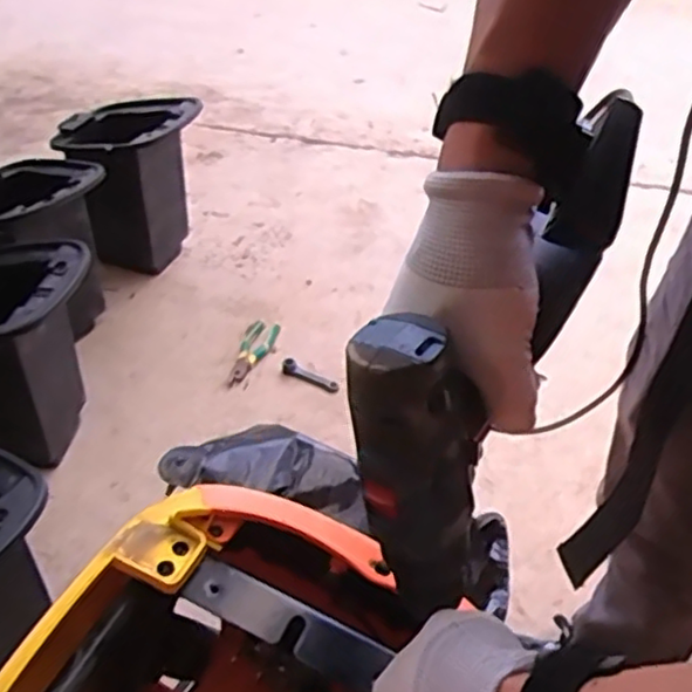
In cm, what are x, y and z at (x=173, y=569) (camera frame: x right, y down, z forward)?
(-10.5, 13.6, 45.7)

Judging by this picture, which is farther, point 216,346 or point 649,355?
point 216,346

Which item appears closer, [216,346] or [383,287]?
[216,346]

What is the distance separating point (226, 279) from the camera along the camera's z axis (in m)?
1.795

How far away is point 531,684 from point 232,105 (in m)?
2.563

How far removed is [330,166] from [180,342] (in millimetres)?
872

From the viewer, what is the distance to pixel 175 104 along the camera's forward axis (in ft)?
5.542

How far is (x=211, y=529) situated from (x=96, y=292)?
1.280m

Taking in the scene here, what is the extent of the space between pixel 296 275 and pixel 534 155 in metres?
1.492

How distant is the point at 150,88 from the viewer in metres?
2.735

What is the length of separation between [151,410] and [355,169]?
106.9 cm

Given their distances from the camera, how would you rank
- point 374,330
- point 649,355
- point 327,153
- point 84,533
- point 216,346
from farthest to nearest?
point 327,153 → point 216,346 → point 84,533 → point 649,355 → point 374,330

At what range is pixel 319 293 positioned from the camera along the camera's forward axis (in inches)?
69.67

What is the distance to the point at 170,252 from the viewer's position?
1.854 m

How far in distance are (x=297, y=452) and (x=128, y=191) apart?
3.860 ft

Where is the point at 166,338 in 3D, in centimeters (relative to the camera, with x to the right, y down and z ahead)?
(-38.6, -1.5, 162.3)

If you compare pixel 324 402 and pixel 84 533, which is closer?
pixel 84 533

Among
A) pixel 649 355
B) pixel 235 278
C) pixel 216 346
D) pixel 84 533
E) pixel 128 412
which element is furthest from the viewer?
pixel 235 278

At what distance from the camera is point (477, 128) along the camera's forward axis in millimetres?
336

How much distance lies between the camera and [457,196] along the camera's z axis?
34.0 centimetres

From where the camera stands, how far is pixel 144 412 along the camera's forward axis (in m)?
1.463

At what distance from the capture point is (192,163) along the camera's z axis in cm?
228.7

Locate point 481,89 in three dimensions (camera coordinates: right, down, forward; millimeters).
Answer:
(60, -114, 342)
